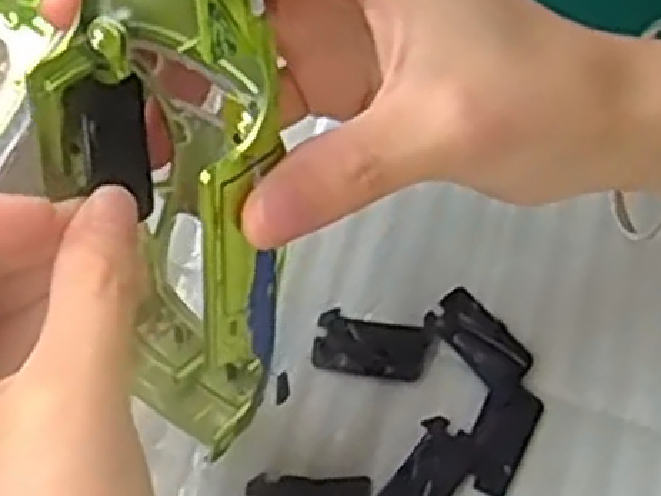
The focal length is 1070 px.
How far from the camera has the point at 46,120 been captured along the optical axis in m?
0.226

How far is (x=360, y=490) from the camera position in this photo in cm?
29.9

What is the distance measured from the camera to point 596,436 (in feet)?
1.020

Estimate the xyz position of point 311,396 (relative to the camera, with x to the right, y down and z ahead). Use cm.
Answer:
(-0.5, 4.3, 31.1)

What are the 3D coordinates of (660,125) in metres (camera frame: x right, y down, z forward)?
(0.078, -0.029, 0.252)

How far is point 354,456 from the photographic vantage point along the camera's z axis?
11.95 inches

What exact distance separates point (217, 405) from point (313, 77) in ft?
0.282

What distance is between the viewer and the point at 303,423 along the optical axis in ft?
1.009

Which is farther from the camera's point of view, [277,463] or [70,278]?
[277,463]

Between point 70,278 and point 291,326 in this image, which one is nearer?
point 70,278

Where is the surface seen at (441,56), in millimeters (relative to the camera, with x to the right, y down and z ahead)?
(24, -41, 228)

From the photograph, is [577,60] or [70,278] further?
[577,60]

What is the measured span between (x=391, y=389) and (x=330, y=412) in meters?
0.019

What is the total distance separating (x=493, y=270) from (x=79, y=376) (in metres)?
0.157

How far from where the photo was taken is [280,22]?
0.267 m

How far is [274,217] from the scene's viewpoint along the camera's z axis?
0.668ft

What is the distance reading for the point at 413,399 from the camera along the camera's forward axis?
309 millimetres

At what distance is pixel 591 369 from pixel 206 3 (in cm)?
18.9

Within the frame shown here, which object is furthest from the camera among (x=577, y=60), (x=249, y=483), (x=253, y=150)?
(x=249, y=483)

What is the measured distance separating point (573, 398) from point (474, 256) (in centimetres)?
5.1

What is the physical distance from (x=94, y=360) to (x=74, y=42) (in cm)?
6.7

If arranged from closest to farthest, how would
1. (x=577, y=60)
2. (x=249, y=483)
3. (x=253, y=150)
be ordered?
(x=253, y=150), (x=577, y=60), (x=249, y=483)

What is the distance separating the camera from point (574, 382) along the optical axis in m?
0.316
